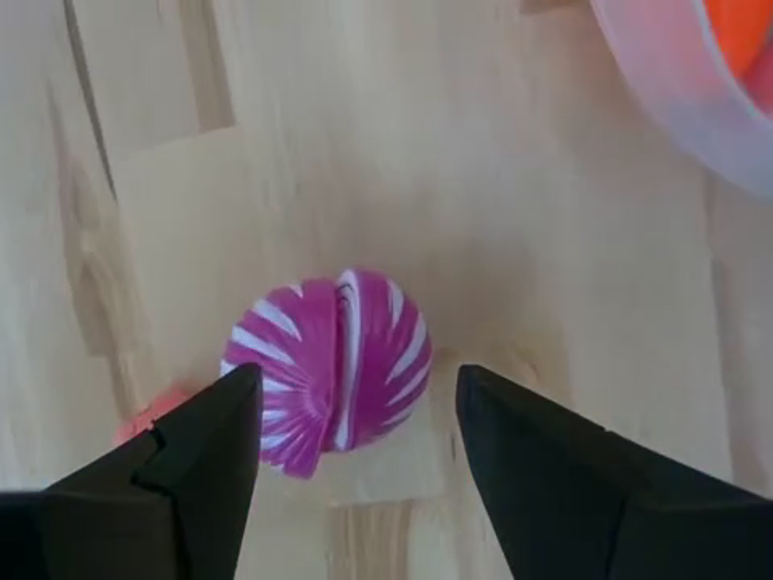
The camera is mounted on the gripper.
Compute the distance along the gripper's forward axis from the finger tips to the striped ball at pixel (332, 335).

About 1.8 cm, forward only.

